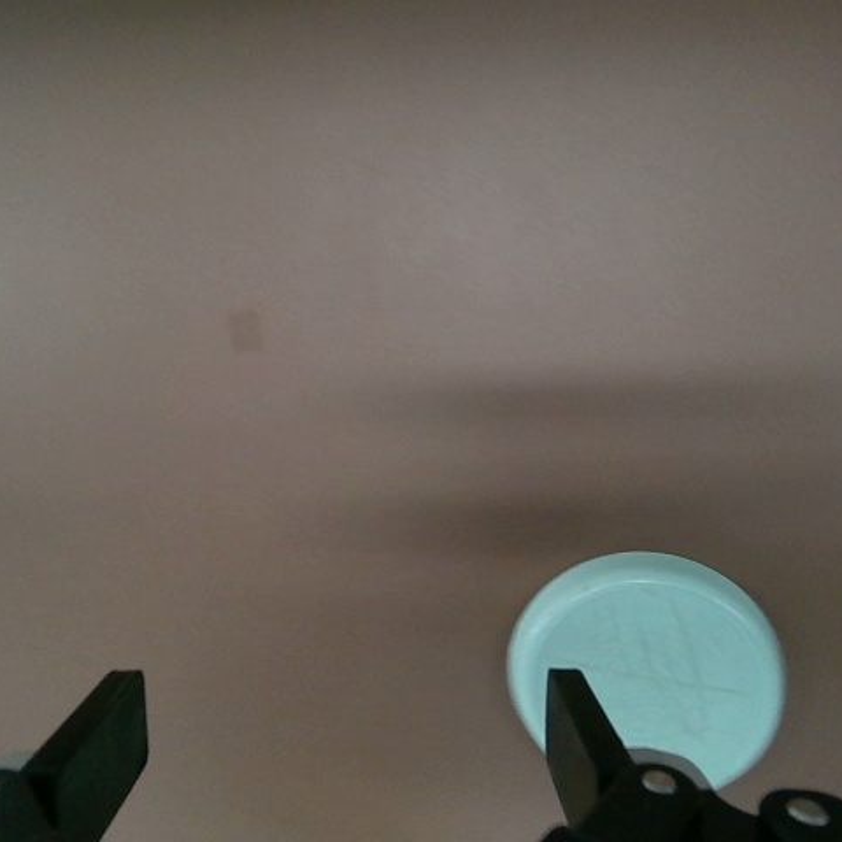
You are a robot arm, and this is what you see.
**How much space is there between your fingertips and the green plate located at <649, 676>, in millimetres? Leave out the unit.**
365

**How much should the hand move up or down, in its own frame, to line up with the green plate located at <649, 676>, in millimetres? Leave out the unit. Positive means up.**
-131

